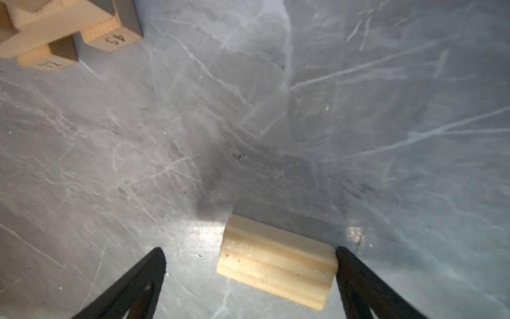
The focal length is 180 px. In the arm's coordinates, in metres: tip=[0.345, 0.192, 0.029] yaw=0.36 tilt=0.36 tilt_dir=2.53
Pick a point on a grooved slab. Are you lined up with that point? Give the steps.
Grooved slab: at (275, 262)
Spot straight below the gripper: (247, 257)
Gap right in the picture ≈ 0.015 m
Gap up in the picture ≈ -0.002 m
Picture right, in the arm's axes = (cos(yaw), sin(yaw)) = (cos(0.36), sin(0.36)) = (0.936, 0.352)
Picture up, in the arm's axes = (-sin(yaw), cos(yaw)) = (-0.352, 0.936)
Move = gap right × picture right + gap up × picture up = 0.015 × (0.936, 0.352) + (-0.002) × (-0.352, 0.936) = (0.015, 0.003) m
New position = tip + move = (0.345, 0.192) + (0.015, 0.003) = (0.360, 0.195) m
Length of the move = √(0.015² + 0.003²) = 0.015 m
Lined up (within 0.02 m)? 0.015 < 0.02, so yes
